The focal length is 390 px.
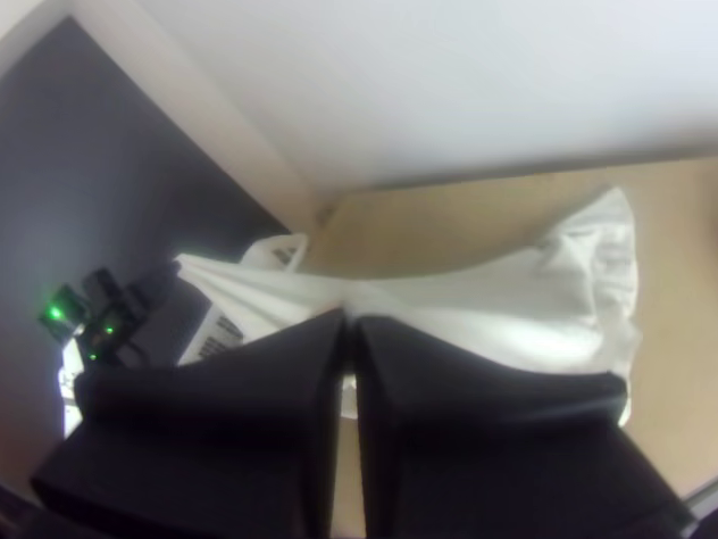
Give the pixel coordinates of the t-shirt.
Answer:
(535, 306)

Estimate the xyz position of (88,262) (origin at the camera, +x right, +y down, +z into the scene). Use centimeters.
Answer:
(-116.4, 0.9, 139.1)

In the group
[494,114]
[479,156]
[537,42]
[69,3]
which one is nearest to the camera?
[537,42]

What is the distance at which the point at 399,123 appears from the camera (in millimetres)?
918

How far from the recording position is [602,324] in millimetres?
414

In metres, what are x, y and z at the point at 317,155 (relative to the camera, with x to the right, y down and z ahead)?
(-0.137, -0.375, 1.246)

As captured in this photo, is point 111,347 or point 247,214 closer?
point 111,347

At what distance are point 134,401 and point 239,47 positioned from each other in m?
1.137

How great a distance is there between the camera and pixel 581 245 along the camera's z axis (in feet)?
1.655

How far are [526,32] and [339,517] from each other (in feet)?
2.785

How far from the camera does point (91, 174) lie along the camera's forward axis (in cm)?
137.8

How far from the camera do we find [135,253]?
1538 mm

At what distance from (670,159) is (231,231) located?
5.901ft

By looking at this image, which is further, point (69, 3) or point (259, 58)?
point (69, 3)

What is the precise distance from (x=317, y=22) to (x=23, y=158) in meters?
1.414

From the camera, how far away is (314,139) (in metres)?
1.170

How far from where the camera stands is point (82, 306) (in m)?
0.453

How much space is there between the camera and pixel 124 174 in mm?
1481
